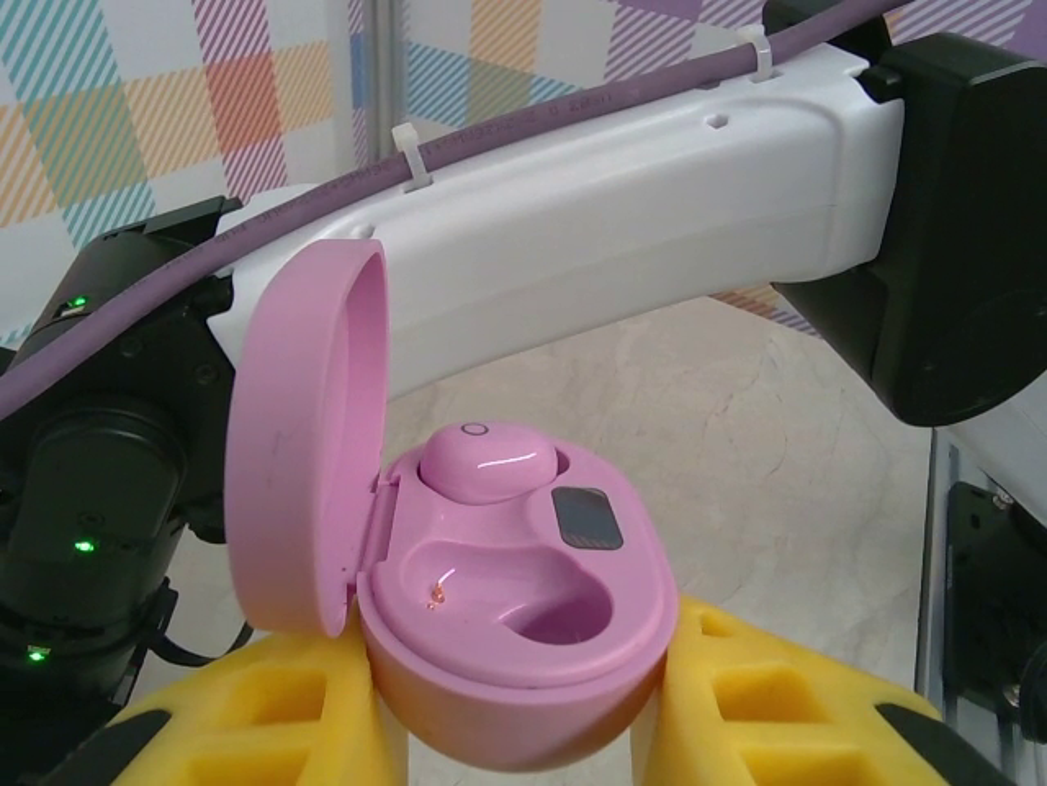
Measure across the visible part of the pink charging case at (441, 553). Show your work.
Actual size ≈ 5.7 cm
Edges: (239, 362), (625, 726)
Apparent size = sqrt((625 - 239)^2 + (726 - 362)^2) = 531 px
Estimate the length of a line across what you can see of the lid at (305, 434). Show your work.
Actual size ≈ 4.5 cm
Edges: (291, 629), (320, 244)
Apparent size = sqrt((320 - 291)^2 + (629 - 244)^2) = 386 px
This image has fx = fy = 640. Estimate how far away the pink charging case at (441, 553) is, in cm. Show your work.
Distance from the camera = focal length * actual size / apparent size = 640 * 5.7 / 531 = 6.9 cm
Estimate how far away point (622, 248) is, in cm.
16.9
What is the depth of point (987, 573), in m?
0.438
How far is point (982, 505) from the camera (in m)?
0.506
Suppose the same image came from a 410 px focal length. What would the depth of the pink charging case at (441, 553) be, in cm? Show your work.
Distance from the camera = focal length * actual size / apparent size = 410 * 5.7 / 531 = 4.4 cm
